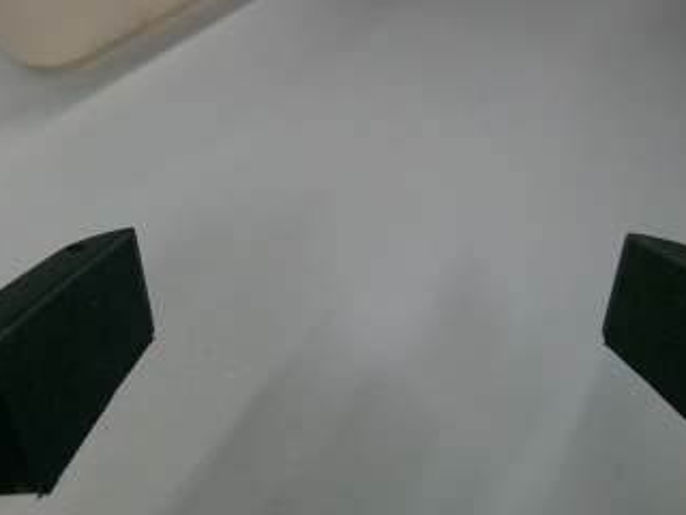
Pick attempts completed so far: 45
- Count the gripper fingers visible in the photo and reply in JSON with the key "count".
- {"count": 2}
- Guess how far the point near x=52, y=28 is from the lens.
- approximately 0.200 m
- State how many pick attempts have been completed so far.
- So far, 45 pick attempts have been completed.
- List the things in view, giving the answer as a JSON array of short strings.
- ["black gripper finger on the left", "black gripper finger on the right", "pale surface", "cream object with a rounded corner"]
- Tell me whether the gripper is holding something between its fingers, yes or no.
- No, nothing is held.
